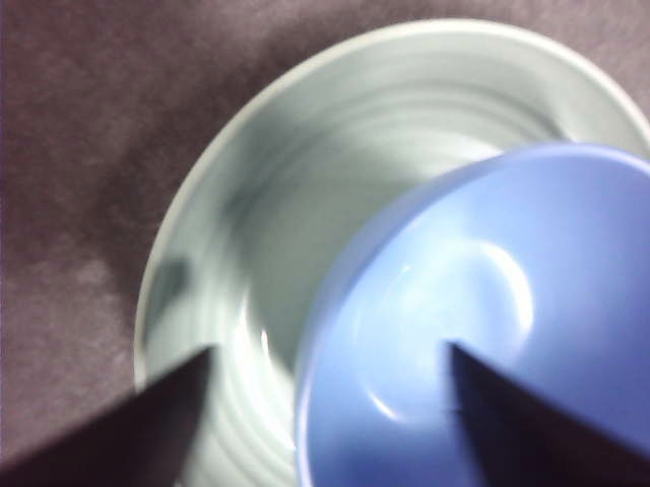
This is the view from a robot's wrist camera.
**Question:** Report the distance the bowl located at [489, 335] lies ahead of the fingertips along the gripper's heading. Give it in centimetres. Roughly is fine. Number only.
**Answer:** 5

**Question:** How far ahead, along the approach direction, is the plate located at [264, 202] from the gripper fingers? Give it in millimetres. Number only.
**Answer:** 41

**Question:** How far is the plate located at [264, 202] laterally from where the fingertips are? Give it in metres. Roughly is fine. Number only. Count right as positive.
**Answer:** -0.02

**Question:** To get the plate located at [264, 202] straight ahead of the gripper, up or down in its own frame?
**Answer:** up

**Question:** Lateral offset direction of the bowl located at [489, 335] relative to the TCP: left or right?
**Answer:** right

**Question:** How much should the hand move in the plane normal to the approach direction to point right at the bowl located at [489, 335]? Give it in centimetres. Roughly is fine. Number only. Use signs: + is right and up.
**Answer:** 6, -3

